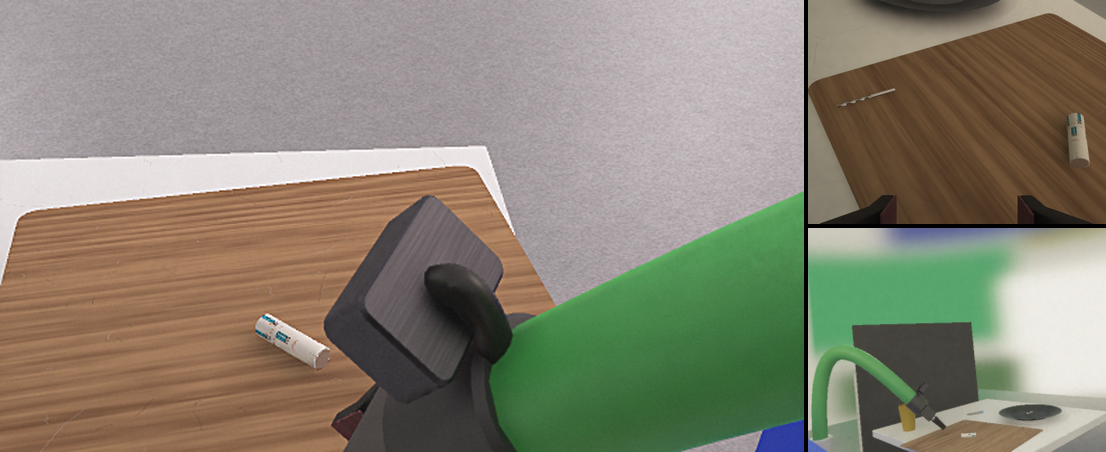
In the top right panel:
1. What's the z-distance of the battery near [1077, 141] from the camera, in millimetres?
195mm
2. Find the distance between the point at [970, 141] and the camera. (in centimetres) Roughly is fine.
20cm
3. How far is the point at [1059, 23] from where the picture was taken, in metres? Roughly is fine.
0.37m
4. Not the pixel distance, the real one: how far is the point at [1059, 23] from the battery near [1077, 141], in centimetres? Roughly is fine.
24cm
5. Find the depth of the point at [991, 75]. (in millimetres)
261mm
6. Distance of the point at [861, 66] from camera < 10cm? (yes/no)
no
